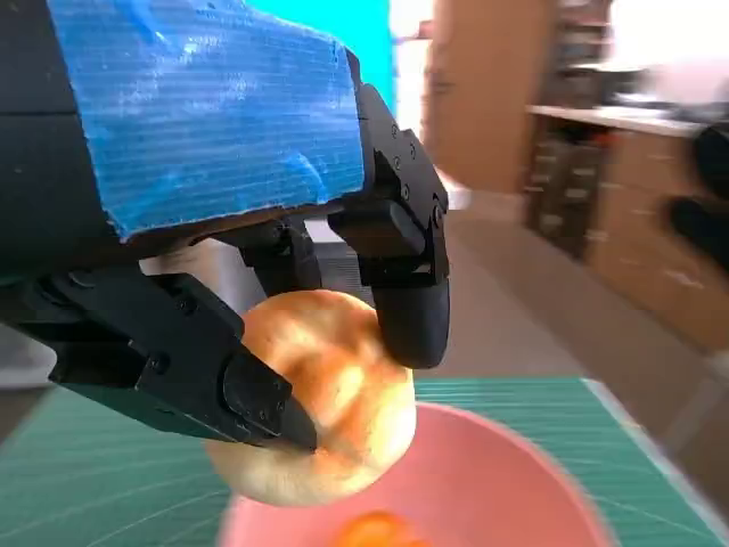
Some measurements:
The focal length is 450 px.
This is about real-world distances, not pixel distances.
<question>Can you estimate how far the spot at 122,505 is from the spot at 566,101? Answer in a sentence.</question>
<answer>They're about 3.34 m apart.</answer>
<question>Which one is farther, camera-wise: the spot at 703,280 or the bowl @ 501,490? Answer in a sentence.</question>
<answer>The spot at 703,280 lies farther out.</answer>
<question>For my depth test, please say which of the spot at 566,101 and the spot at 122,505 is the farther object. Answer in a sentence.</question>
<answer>The spot at 566,101 is the farther one.</answer>
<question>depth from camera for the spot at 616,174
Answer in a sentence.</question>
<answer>It's roughly 2.30 m from the lens.</answer>
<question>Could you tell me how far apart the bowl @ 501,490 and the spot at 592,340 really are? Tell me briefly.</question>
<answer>Estimated: 1.85 m.</answer>
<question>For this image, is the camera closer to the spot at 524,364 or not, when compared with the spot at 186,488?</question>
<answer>no</answer>
